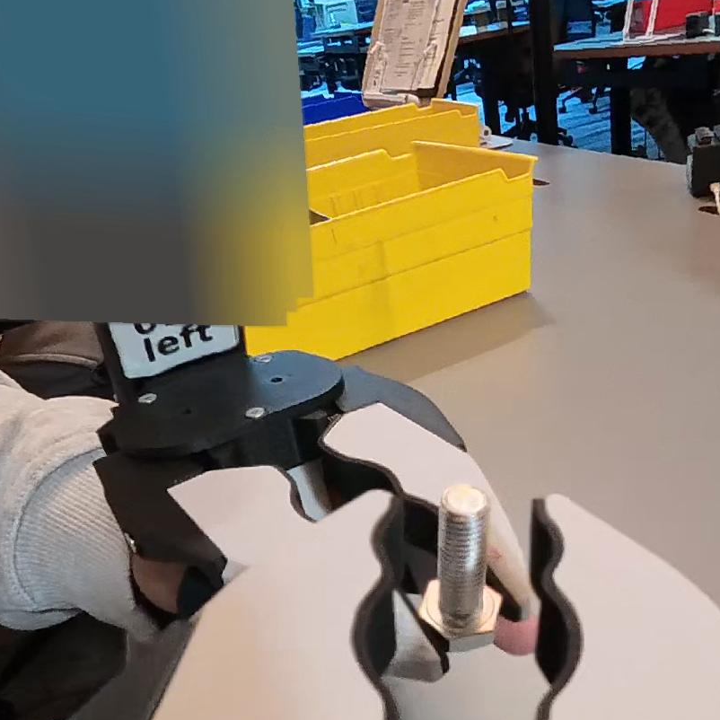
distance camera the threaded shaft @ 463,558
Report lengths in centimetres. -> 13.3 centimetres.
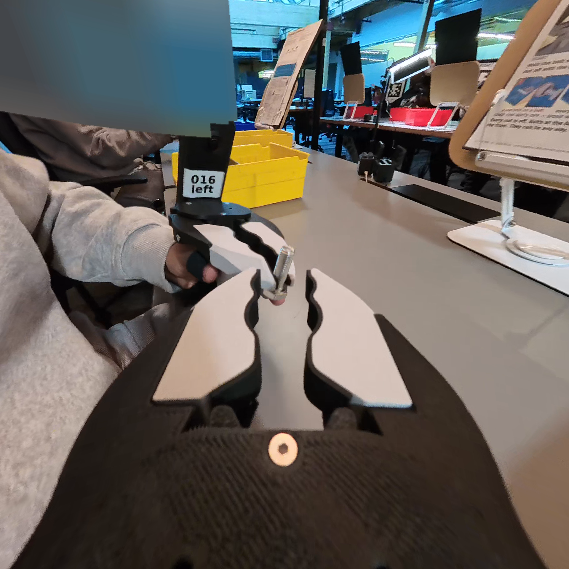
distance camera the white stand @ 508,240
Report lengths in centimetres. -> 41.9 centimetres.
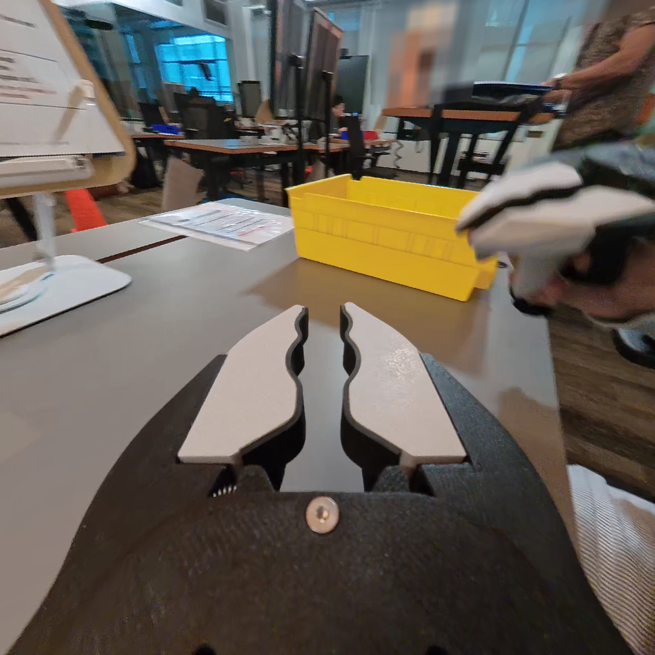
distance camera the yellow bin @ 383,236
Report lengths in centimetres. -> 36.1 centimetres.
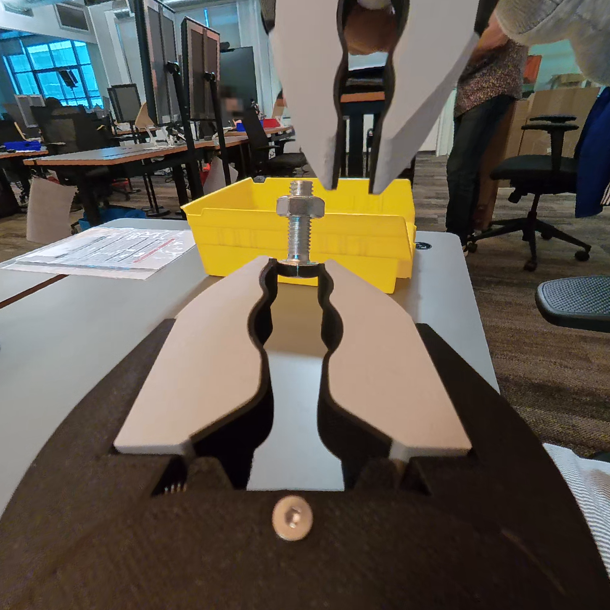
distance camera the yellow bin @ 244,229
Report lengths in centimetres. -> 41.9 centimetres.
